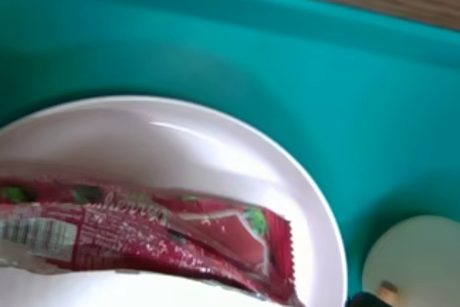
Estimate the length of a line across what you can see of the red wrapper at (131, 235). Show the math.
Physical span ~ 3.2 cm
Edge pixels: (127, 269), (138, 187)
Span in the image = sqrt((138 - 127)**2 + (269 - 187)**2) = 83 px
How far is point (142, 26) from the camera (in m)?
0.180
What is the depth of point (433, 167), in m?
0.214
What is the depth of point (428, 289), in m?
0.174
